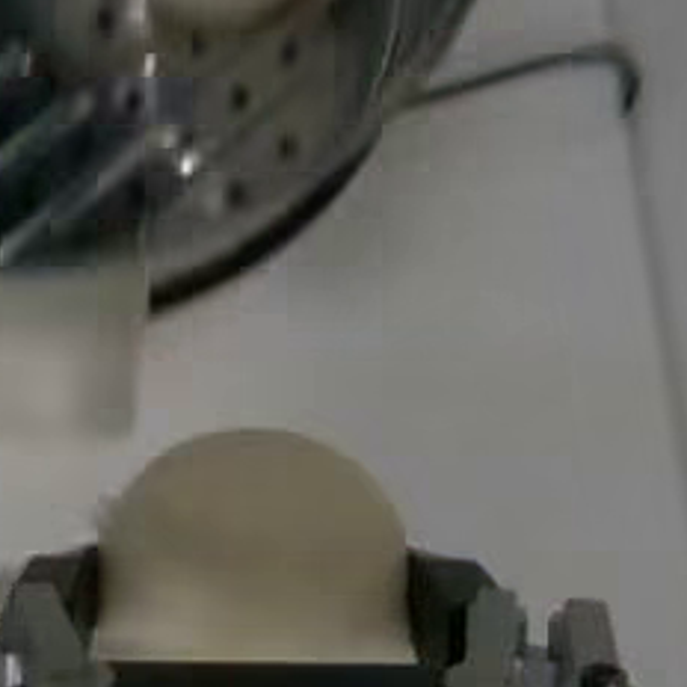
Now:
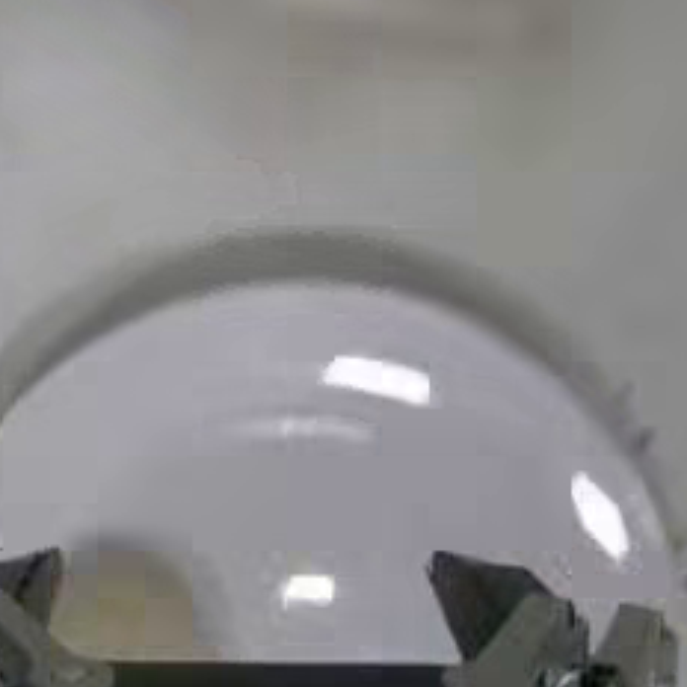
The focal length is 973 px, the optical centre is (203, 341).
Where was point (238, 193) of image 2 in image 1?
out of view
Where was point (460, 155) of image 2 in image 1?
hidden
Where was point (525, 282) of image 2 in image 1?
out of view
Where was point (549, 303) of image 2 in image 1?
out of view
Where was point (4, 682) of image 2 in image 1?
on the gripper
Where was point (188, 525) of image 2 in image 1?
out of view
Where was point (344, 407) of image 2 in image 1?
out of view
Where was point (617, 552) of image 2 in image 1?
out of view
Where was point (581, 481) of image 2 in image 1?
out of view
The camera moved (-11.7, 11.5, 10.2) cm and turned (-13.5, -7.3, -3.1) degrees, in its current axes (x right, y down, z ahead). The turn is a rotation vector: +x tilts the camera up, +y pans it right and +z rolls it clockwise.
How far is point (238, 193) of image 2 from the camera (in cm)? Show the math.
Match in image 1: out of view, so can't triangulate
Depth ~ 36.5 cm
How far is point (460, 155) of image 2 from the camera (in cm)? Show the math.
Match in image 1: hidden, so can't triangulate
Depth ~ 37.1 cm
